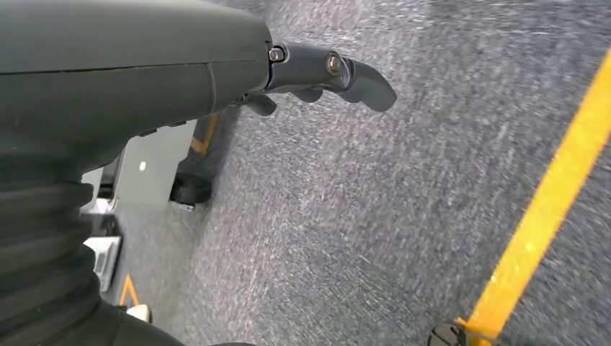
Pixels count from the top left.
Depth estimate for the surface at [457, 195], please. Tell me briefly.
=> The camera is separated from the surface at [457, 195] by 15.8 inches.
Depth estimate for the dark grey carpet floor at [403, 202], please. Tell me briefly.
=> The camera is separated from the dark grey carpet floor at [403, 202] by 17.5 inches.
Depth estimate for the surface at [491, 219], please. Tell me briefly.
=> The camera is separated from the surface at [491, 219] by 14.7 inches.
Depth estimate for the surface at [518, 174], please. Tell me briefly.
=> The camera is separated from the surface at [518, 174] by 14.1 inches.
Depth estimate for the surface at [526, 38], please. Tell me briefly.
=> The camera is separated from the surface at [526, 38] by 14.4 inches.
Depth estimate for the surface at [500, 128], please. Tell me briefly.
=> The camera is separated from the surface at [500, 128] by 14.8 inches.
